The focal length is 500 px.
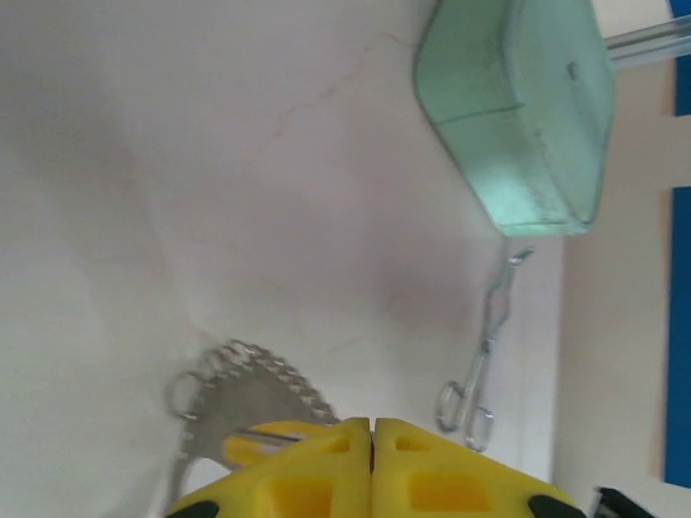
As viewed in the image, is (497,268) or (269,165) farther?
(497,268)

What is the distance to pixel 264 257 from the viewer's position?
30.3 centimetres

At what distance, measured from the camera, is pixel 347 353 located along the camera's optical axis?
1.178 feet

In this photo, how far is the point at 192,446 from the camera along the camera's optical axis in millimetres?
266

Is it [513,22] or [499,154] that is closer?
[513,22]

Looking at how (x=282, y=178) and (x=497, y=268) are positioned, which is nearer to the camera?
(x=282, y=178)

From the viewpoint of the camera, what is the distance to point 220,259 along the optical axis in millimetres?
280

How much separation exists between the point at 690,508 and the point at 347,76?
695mm

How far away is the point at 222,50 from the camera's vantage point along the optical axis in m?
0.281

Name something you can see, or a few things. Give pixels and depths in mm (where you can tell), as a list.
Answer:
- mint-green case (517,97): 383 mm
- silver wire clip (485,351)

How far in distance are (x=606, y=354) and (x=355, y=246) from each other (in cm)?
54.2

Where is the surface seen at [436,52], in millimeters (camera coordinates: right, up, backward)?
(76, 172, -411)

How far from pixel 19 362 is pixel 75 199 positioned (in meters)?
0.072

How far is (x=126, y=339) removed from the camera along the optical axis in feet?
0.787

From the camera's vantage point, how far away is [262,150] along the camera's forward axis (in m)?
0.302

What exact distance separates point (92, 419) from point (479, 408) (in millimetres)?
388

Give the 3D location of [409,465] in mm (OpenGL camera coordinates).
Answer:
(9, -30, -73)

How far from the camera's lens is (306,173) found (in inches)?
12.99
